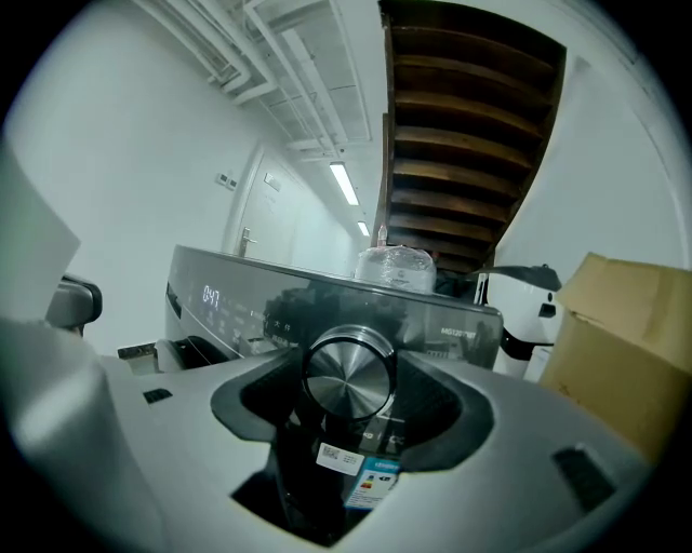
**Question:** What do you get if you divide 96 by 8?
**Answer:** Dividing 96 by 8 gives 12.

**Question:** How far are the round metal dial @ [348, 377] and the surface at [443, 178] from each other in cm?
**Answer:** About 154.9 cm.

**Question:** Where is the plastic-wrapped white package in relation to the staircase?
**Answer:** The plastic-wrapped white package is below the underside of the wooden staircase.

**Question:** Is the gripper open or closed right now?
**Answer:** The gripper looks open, with its dark jaws spread apart.

**Question:** What's the camera depth reading for the round metal dial @ [348, 377] in cm?
**Answer:** About 8.9 cm.

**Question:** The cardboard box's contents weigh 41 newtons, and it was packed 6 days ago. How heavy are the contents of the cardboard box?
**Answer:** The contents of the cardboard box weigh 41 newtons.

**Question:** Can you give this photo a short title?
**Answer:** Reaching for the Appliance Knob

